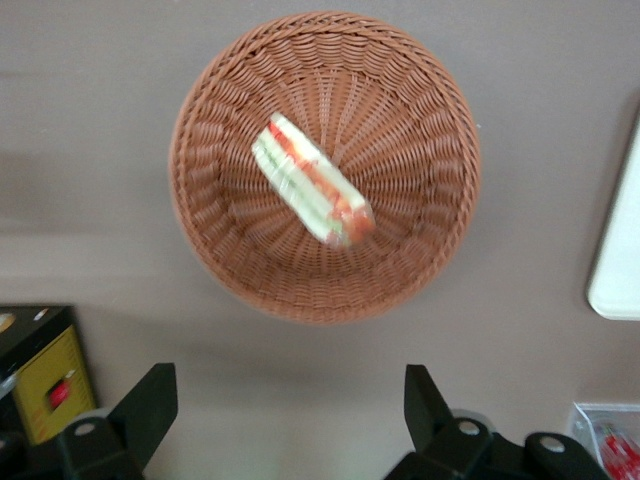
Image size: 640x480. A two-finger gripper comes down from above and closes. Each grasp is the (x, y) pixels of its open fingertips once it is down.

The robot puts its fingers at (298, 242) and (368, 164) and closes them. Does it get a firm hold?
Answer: Yes

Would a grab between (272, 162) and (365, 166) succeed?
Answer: No

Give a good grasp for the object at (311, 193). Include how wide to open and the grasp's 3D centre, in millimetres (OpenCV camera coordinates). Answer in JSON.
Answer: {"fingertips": [[299, 237], [357, 162]], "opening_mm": 78, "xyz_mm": [4, -36, 320]}

